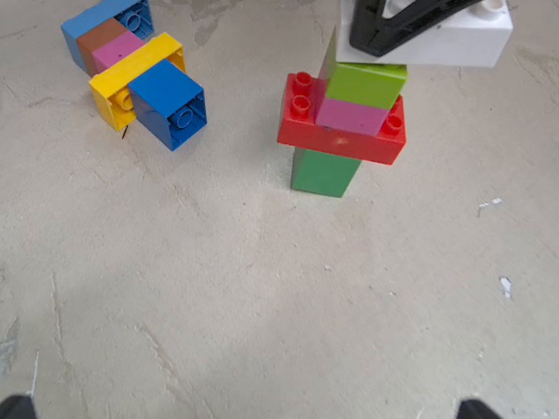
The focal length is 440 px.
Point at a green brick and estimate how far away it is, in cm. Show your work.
Pixel: (324, 173)
Endpoints: (292, 167), (350, 179)
Span in the image = sqrt((350 - 292)^2 + (179 - 167)^2) = 59 px
Real span ≈ 3.3 cm
Depth = focal length * real span / span in the image = 440 * 3.3 / 59 = 24.6 cm
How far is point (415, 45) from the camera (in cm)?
17.0
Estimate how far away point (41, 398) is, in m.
0.202
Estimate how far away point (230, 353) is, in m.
0.212
